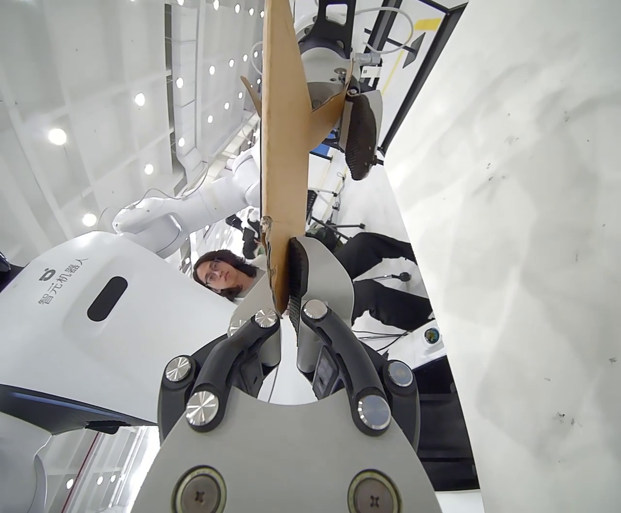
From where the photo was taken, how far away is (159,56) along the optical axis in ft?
10.668

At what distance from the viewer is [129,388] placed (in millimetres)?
278

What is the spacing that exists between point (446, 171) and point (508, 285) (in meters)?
0.218

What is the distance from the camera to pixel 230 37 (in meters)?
4.327

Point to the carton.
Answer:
(285,146)

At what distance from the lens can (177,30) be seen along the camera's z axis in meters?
3.339

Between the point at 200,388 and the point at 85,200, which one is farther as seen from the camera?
the point at 85,200

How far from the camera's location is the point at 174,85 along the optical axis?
12.347ft

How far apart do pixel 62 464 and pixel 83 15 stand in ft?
19.662

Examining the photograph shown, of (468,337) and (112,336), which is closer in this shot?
(468,337)

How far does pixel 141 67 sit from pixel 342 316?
15.037 ft

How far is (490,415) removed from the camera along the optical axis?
0.202m

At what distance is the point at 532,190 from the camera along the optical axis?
21.9cm

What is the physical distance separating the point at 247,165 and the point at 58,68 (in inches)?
136.91

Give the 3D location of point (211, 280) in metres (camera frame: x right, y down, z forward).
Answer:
(-0.422, 0.139, 1.083)

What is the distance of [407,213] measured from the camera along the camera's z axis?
447 millimetres

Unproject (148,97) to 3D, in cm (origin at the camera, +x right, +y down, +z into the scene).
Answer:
(-232.9, -232.1, 338.1)

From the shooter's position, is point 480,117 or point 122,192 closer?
point 480,117
